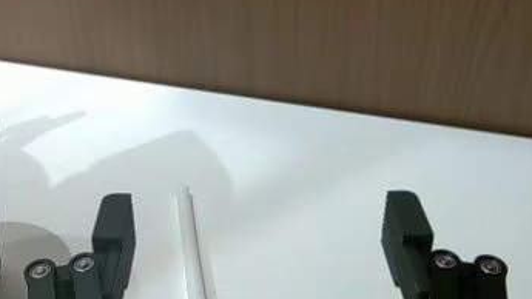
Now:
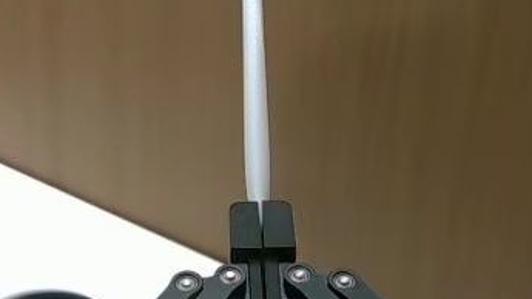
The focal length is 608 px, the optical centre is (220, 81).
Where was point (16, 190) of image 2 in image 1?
out of view
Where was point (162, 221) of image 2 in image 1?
[7, 47]
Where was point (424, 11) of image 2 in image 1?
out of view
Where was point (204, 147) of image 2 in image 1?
out of view
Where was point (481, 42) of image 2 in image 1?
out of view
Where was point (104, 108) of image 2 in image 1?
out of view
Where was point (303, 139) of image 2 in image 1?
out of view
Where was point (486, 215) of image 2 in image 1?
out of view
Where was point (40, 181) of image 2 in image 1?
out of view
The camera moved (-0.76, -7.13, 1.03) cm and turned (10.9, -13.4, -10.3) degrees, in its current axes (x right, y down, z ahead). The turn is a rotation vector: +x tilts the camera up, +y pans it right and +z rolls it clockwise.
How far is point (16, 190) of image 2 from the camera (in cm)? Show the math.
Match in image 1: out of view, so can't triangulate
Depth ≈ 59.9 cm
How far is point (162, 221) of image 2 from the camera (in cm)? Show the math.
Match in image 1: (7, 47)
Lens distortion: small
Corrected for the turn = (7, 47) rotated by (-10.9, 13.4, 10.3) degrees = (155, 138)
Disparity in y = 138 - 221 = -83 px
Pixels from centre = 138 - 81 = 57 px
Depth = (focal length * move down - pixels from centre * move ahead) / disparity = (608 * (-7.13) - 57 * 1.03) / (-83) = (-4335.04 - 58.71) / (-83) = -4393.75 / (-83) = 52.9 cm
